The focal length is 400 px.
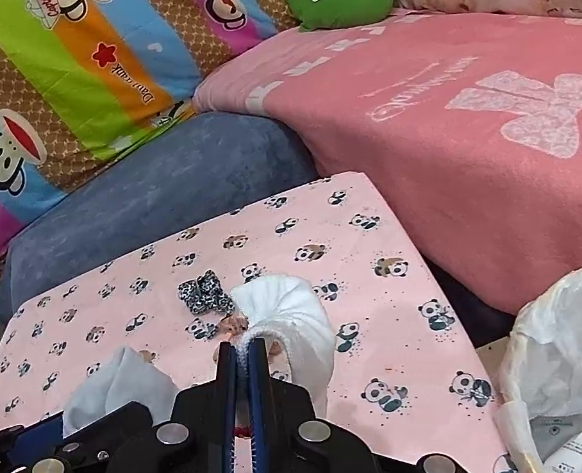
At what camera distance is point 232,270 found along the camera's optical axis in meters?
0.477

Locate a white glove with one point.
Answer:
[299, 323]

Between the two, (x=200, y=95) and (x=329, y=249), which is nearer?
(x=329, y=249)

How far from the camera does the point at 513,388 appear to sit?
23.7cm

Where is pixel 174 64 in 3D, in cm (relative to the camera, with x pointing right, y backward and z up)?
(-31.3, -100.5, 48.7)

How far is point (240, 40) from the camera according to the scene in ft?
3.627

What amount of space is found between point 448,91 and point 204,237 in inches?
17.16

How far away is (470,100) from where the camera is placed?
1.687ft

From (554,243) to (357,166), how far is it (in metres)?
0.367

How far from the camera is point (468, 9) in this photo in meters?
0.949

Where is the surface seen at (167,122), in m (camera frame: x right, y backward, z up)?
(-0.349, -1.079, 0.335)

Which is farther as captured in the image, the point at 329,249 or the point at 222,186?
the point at 222,186

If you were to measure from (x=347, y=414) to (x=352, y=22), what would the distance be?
1157 millimetres

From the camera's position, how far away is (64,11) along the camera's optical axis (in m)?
0.752

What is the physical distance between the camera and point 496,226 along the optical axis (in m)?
0.456

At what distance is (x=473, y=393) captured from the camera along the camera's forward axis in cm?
26.3

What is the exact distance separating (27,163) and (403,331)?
3.166ft

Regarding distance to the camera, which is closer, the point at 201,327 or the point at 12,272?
the point at 201,327
